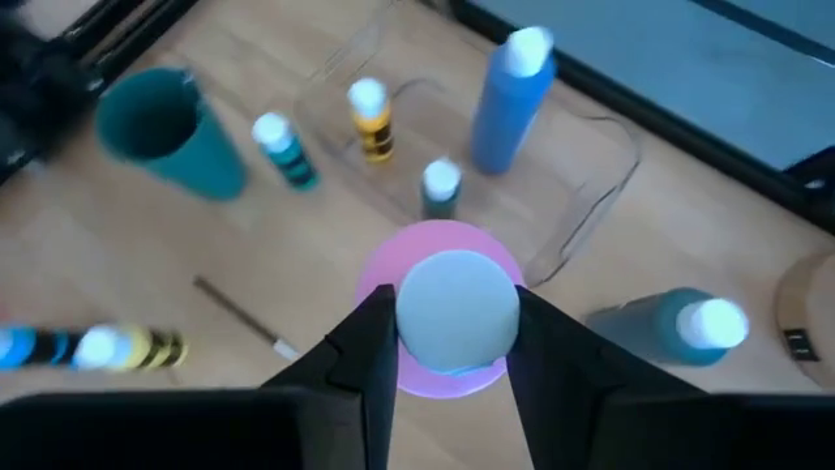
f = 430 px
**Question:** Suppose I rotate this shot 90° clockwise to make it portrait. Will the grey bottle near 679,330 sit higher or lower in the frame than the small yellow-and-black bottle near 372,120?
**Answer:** lower

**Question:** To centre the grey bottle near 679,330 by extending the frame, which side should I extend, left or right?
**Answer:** right

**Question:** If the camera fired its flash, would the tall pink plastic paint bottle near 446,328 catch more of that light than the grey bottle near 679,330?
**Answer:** yes

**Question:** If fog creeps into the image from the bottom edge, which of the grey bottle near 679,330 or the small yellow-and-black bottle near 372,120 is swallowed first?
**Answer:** the grey bottle

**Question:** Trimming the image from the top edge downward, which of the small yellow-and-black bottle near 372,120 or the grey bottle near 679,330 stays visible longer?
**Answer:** the grey bottle

